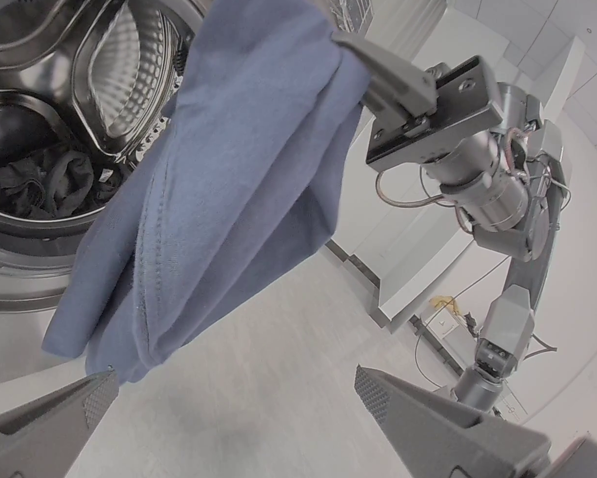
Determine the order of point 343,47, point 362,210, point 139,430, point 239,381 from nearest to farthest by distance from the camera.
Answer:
point 343,47, point 139,430, point 239,381, point 362,210

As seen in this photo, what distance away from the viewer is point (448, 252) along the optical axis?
5.553ft

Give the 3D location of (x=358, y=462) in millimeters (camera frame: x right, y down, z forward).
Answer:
(248, 735, 691)

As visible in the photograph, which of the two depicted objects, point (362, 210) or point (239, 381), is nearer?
point (239, 381)

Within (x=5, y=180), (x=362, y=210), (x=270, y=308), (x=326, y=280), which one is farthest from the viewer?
(x=362, y=210)

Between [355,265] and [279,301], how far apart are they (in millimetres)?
1773

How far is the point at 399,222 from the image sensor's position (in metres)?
2.557

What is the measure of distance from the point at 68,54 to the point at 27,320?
41.8cm

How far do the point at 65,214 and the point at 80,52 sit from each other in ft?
0.909

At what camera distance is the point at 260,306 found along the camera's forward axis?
101.8cm

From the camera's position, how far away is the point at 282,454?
0.546 meters

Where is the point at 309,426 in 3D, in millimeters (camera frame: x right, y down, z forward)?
(65, 578, 692)

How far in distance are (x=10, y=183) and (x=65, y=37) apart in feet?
0.822

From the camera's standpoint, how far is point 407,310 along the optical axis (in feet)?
6.212

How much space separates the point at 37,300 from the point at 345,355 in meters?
1.247

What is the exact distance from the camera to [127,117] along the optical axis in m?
0.422

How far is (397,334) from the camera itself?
80.88 inches

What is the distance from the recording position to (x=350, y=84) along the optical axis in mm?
132

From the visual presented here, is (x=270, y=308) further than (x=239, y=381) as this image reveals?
Yes

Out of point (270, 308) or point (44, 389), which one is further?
point (270, 308)

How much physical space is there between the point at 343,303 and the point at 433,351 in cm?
149.5

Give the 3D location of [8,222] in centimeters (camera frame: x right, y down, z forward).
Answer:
(-32.4, -2.3, 16.6)

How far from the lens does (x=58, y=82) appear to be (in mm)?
252
